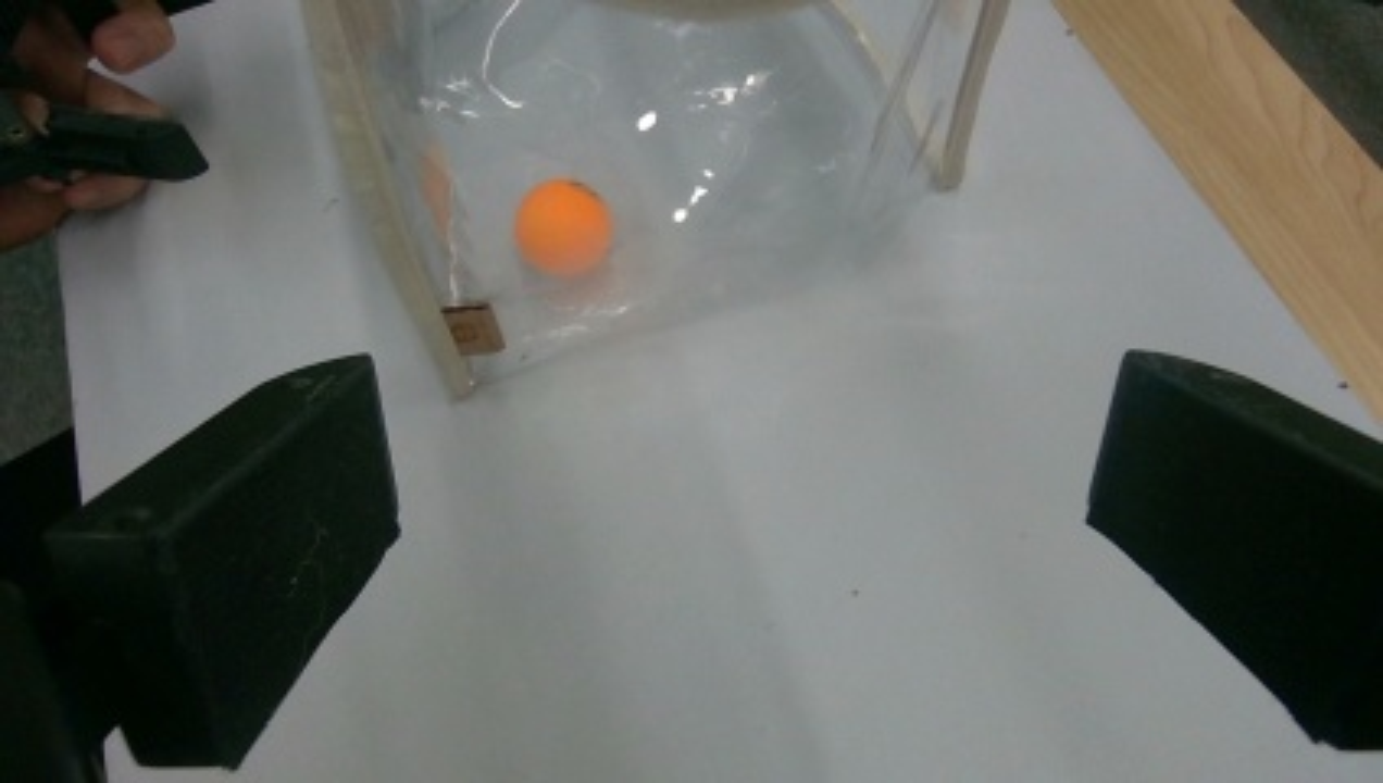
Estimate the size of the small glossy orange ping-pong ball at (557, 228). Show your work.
Actual size ≈ 4.2 cm
Edge pixels: (516, 228), (611, 228)
Size in the image = 611 - 516 = 95 px
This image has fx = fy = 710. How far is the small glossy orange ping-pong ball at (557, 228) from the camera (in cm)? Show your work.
Depth = focal length · actual size / size in the image = 710 · 4.2 / 95 = 31.4 cm
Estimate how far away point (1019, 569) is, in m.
0.265
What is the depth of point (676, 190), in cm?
32.7
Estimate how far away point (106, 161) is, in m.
0.242
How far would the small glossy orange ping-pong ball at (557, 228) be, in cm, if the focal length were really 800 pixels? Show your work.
Depth = focal length · actual size / size in the image = 800 · 4.2 / 95 = 35.4 cm
